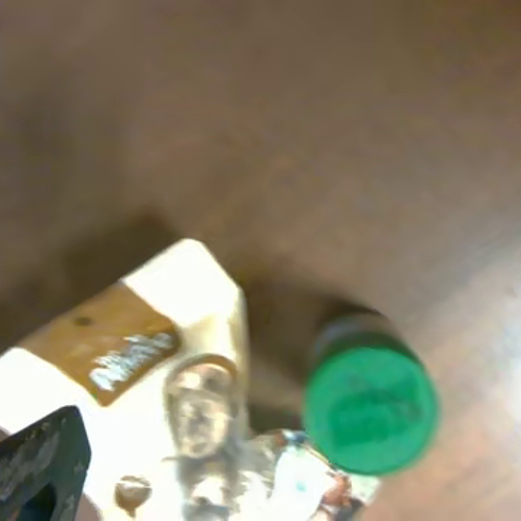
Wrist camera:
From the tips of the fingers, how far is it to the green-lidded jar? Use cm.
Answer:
About 13.7 cm.
